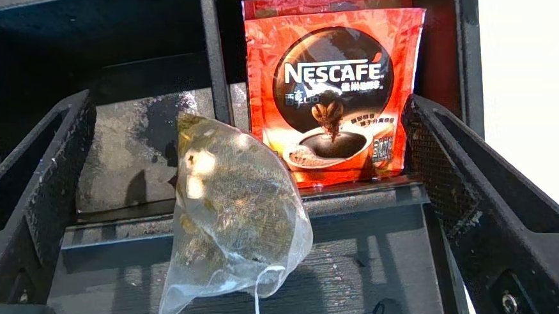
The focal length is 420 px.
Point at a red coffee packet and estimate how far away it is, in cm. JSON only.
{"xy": [330, 60], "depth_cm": 14.7}
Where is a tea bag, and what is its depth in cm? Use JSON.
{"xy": [242, 228], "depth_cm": 11.0}
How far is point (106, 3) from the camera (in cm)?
13.8
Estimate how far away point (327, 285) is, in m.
0.196
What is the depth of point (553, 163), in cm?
20.3
